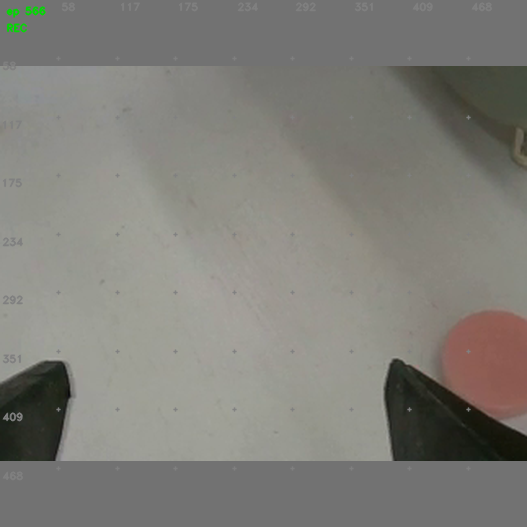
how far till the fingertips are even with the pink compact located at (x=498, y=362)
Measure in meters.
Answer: Around 0.103 metres
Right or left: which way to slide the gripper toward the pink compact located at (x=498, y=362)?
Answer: Right
